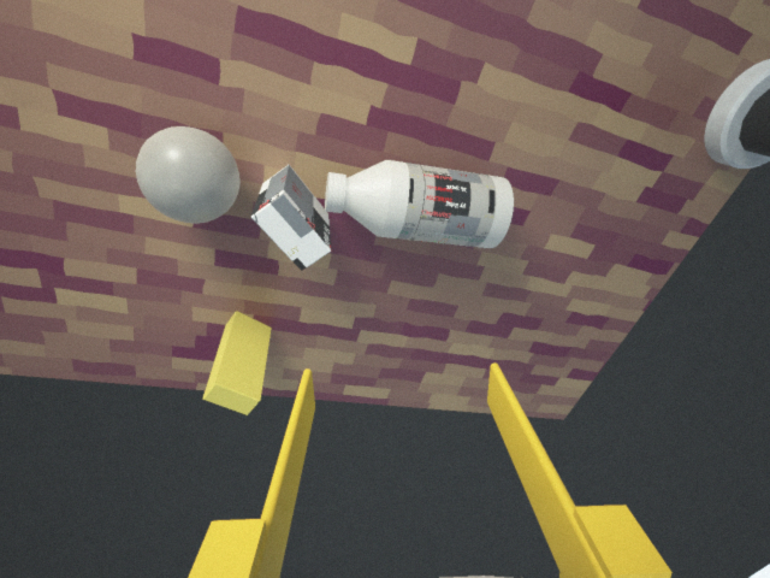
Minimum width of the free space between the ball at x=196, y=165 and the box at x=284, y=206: 0.015 meters
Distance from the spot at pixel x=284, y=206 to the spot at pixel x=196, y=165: 0.061 meters
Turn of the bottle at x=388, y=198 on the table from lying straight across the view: 10 degrees
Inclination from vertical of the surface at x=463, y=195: 52 degrees
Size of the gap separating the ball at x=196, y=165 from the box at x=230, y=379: 0.109 meters
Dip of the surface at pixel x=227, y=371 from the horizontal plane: 90 degrees
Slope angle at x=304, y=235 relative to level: 0 degrees
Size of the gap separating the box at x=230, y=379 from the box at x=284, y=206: 0.110 meters
